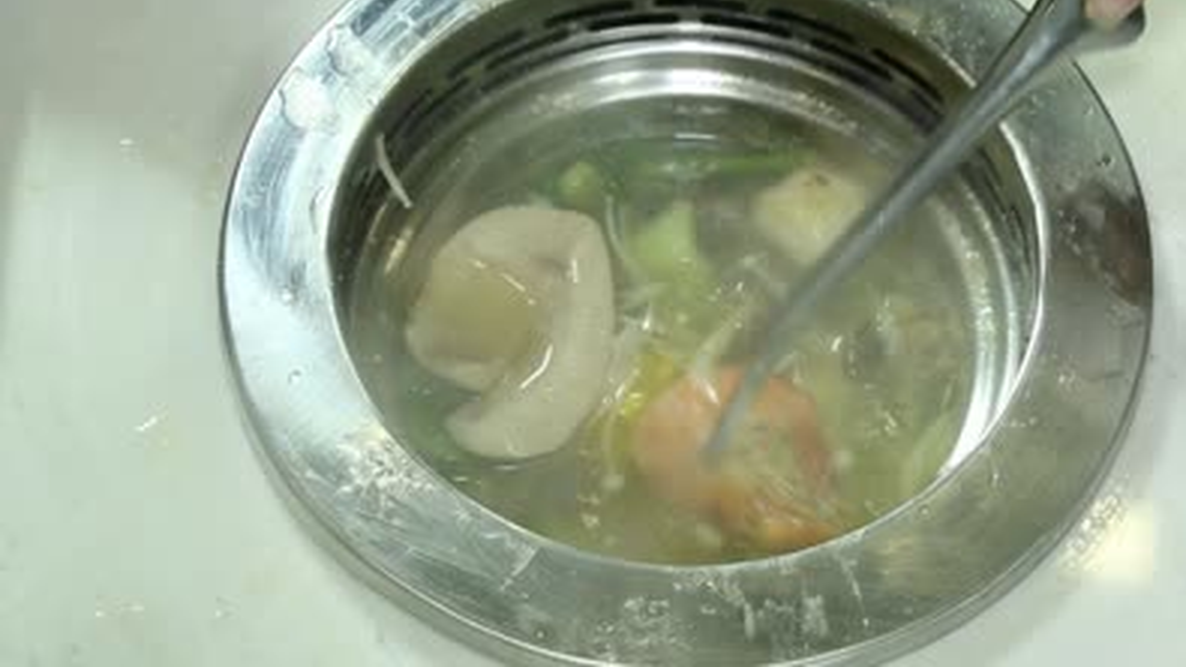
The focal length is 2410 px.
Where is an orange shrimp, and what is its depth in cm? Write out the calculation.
Location: (752, 467)
Edges: (641, 413), (836, 512)
Size in pixels = sqrt((836 - 641)**2 + (512 - 413)**2) = 219 px
Physical size ~ 5.9 cm
Depth = focal length * physical size / size in pixels = 2410 * 5.9 / 219 = 64.9 cm
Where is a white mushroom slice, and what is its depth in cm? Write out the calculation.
Location: (517, 328)
Edges: (508, 458), (526, 208)
Size in pixels = sqrt((526 - 508)**2 + (458 - 208)**2) = 251 px
Physical size ~ 6.9 cm
Depth = focal length * physical size / size in pixels = 2410 * 6.9 / 251 = 66.3 cm
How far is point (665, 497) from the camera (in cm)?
64.4
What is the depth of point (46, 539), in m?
0.590
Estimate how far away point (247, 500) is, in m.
0.597
